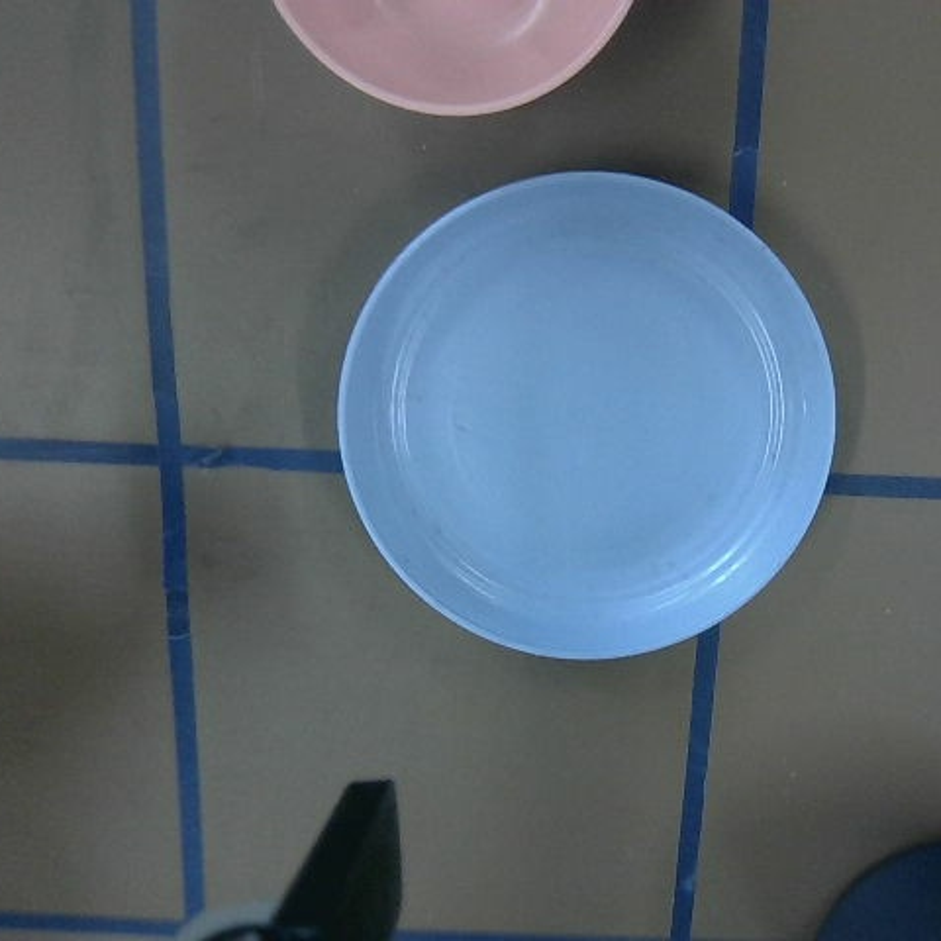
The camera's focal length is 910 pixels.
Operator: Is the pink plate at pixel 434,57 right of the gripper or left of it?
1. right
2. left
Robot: 2
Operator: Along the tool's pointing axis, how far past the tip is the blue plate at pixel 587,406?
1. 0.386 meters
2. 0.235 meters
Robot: 2
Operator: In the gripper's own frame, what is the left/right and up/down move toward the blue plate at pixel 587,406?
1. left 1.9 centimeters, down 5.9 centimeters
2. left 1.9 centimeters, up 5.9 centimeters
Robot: 2
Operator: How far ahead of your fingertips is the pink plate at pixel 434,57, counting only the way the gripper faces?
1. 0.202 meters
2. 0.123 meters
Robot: 1
